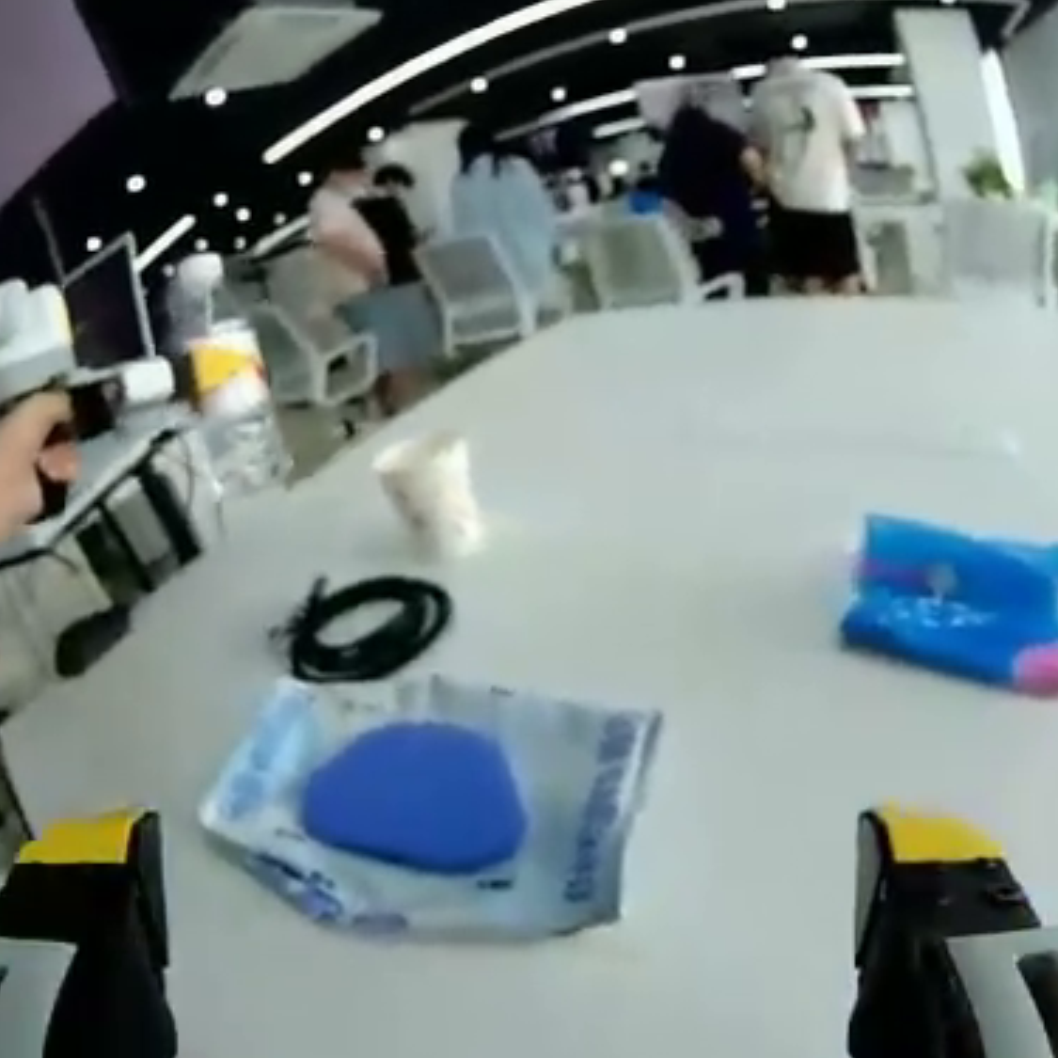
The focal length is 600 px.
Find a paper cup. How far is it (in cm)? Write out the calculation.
Position in the image: (430, 492)
Endpoints: (396, 507), (473, 488)
Size in the image = sqrt((473 - 396)^2 + (507 - 488)^2) = 79 px
Physical size: about 5.6 cm
Depth = focal length * physical size / size in the image = 600 * 5.6 / 79 = 42.5 cm
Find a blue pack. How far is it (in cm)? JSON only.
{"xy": [966, 602], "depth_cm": 22.8}
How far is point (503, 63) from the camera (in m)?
3.82
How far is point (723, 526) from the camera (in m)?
0.37
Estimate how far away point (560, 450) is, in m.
0.56
